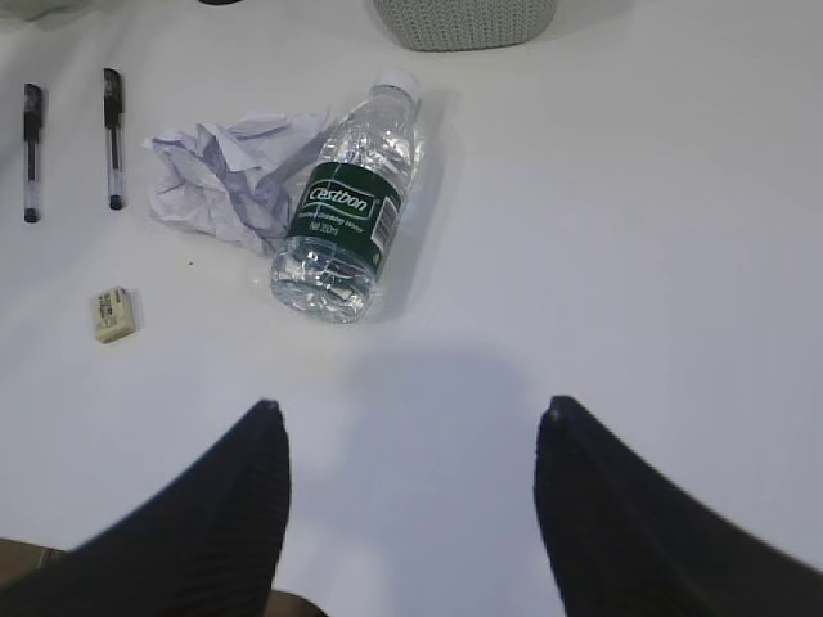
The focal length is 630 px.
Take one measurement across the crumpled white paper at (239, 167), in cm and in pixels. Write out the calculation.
Physical span: about 7.9 cm
Edges: (238, 121), (242, 246)
Span in pixels = sqrt((242 - 238)^2 + (246 - 121)^2) = 125 px
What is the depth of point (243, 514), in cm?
9.1
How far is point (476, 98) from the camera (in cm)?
45.8
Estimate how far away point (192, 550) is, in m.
0.07
